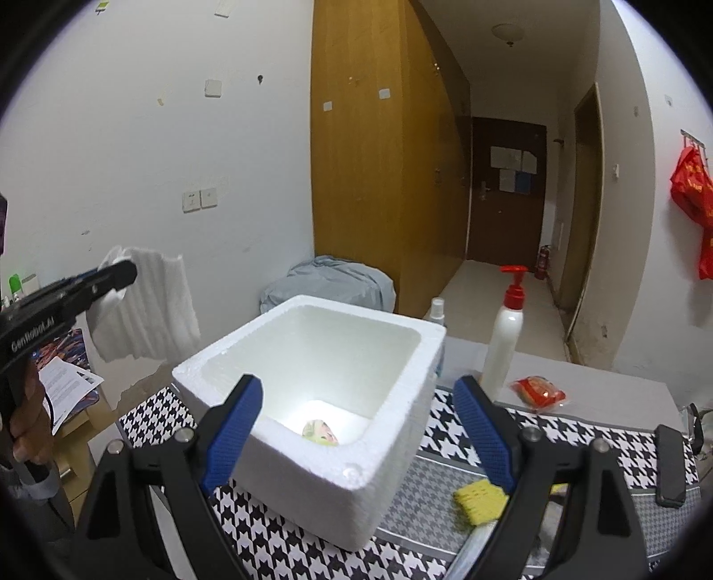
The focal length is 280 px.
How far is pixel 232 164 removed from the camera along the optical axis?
1038 mm

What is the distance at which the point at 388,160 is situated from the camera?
1.26 m

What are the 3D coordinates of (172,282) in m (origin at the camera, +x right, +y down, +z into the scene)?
(-0.133, -0.015, 0.165)

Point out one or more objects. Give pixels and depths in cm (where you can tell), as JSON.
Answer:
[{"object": "small spray bottle", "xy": [435, 309], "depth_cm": 37.7}, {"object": "houndstooth cloth", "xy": [458, 429]}, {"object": "white pump bottle", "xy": [503, 338], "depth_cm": 30.2}, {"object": "yellow sponge", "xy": [480, 498], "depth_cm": 20.3}, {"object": "red packet", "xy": [537, 391], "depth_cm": 32.7}, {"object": "black phone", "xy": [670, 468]}]

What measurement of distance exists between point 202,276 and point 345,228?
0.84 metres

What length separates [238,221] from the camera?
1.17 m

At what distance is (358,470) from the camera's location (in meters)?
0.12

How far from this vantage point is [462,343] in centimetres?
49.1

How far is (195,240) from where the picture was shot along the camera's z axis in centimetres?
99.3

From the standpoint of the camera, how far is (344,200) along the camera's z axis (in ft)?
4.85

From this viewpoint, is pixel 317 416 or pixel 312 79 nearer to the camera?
pixel 317 416

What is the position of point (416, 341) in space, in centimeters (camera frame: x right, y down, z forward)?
(5.3, 3.4, 23.9)

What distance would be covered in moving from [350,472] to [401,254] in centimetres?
140.2

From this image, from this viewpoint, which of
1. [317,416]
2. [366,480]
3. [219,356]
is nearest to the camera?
[366,480]

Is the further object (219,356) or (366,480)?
(219,356)

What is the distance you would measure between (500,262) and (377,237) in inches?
105.97

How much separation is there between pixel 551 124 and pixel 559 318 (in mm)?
2512

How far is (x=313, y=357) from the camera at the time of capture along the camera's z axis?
0.31 m
